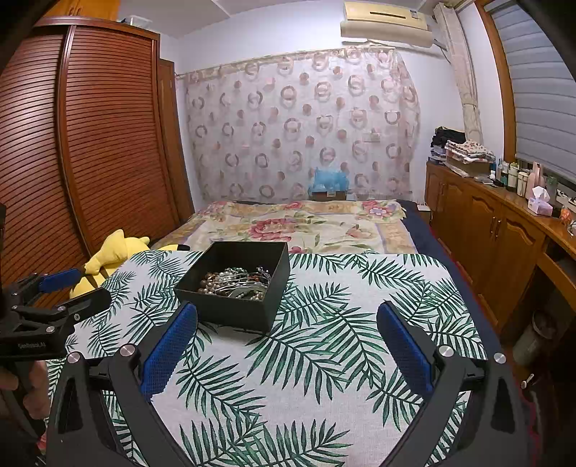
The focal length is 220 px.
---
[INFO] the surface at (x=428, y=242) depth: 92cm
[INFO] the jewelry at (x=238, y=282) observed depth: 32cm
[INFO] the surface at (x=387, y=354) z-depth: 21cm
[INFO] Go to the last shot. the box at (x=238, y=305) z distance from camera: 24cm
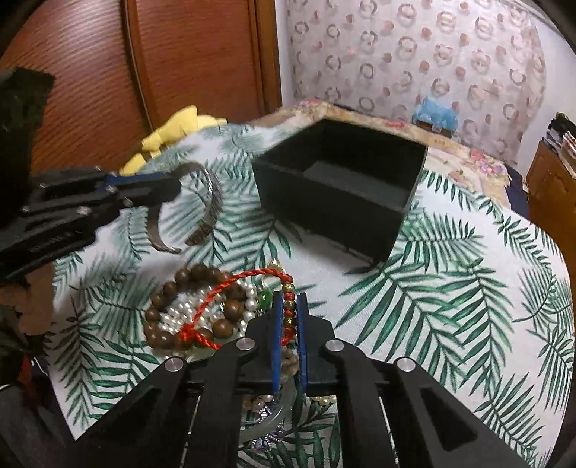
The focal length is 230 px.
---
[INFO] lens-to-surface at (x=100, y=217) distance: 9cm
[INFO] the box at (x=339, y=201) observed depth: 16cm
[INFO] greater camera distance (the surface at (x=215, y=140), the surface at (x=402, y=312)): The surface at (x=215, y=140)
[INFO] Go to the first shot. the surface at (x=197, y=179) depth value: 228cm
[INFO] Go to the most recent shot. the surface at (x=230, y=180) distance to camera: 27cm
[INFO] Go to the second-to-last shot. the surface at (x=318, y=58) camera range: 150cm
